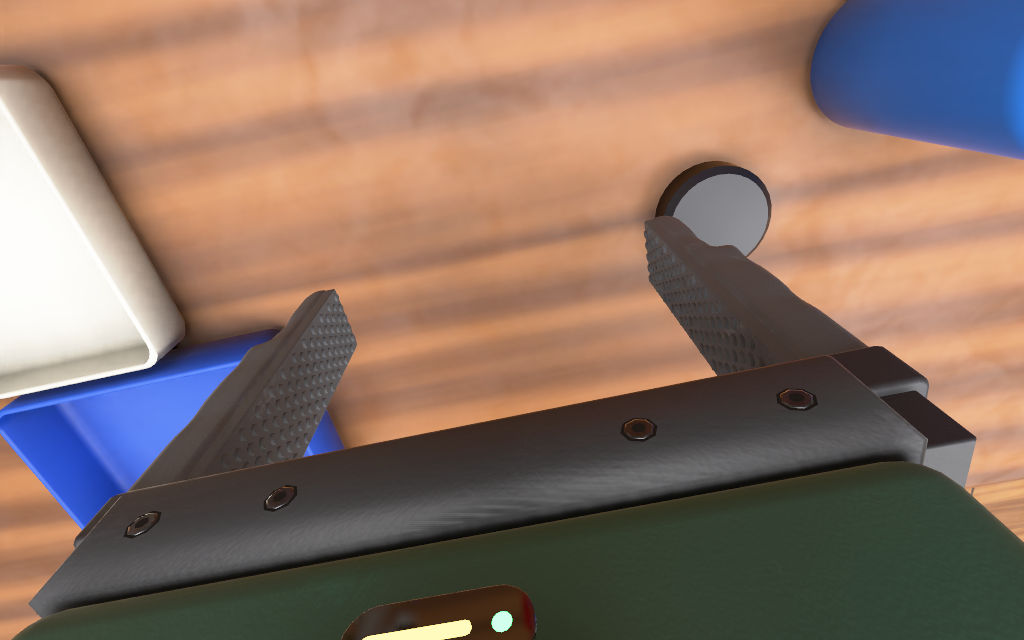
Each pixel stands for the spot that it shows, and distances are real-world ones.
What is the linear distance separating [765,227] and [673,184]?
4.6cm

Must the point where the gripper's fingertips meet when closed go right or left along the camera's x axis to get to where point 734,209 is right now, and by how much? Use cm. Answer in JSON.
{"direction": "right", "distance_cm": 10.6}

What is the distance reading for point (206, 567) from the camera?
0.207 ft

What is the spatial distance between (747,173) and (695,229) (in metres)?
0.03

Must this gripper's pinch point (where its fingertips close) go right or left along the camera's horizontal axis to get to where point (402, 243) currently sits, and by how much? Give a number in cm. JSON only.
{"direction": "left", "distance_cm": 4.6}

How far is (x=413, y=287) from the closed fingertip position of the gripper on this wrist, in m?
0.08

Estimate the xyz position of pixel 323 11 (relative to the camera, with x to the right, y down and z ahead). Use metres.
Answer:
(-0.075, -0.122, 0.203)

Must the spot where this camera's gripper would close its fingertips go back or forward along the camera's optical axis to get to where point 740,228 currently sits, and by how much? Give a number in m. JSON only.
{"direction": "forward", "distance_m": 0.048}

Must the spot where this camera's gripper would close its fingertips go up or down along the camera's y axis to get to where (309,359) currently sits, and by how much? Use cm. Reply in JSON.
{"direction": "down", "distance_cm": 2.4}

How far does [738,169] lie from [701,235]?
3.2 cm

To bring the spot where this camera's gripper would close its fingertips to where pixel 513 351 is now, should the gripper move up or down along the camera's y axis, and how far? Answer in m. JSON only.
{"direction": "down", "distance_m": 0.029}

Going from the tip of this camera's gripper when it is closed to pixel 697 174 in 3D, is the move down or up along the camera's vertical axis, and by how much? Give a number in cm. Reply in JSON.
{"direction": "up", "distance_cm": 5.1}

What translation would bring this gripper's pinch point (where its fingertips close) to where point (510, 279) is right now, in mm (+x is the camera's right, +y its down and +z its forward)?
(6, -8, 72)

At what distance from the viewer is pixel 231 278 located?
0.25 m

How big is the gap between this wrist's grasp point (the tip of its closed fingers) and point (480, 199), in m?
0.07

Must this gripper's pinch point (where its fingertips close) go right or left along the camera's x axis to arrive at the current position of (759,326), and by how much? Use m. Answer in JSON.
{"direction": "right", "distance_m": 0.057}

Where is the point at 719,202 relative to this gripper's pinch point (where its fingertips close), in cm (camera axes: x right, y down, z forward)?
(9.9, -4.0, 4.2)

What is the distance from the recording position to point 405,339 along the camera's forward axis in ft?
0.89

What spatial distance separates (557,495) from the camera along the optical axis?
0.06 meters

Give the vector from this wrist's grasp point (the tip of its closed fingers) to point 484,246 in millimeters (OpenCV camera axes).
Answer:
(-7, -23, 63)
